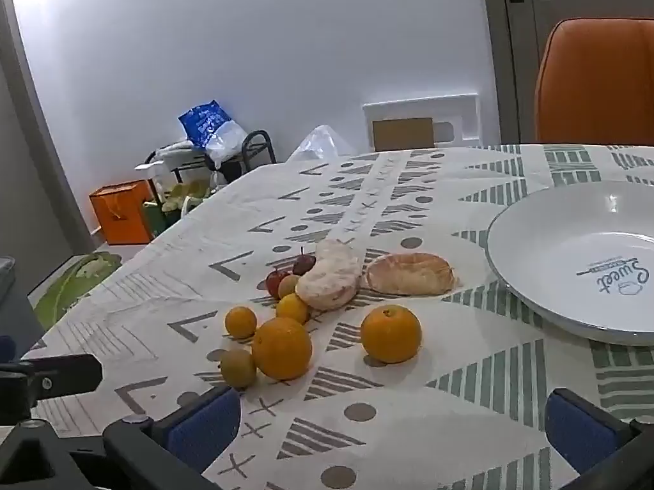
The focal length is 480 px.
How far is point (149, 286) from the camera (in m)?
0.453
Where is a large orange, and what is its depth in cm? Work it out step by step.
Position in the image: (282, 345)
Edges: (282, 317), (282, 380)
Size in the image = 380 - 317 = 63 px
Actual size ≈ 4.1 cm
Depth = focal length · actual size / size in the image = 480 · 4.1 / 63 = 31.2 cm
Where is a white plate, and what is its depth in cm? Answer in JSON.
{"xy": [616, 262], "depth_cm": 34.6}
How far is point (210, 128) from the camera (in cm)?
191.5
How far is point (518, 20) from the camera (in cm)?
150.9
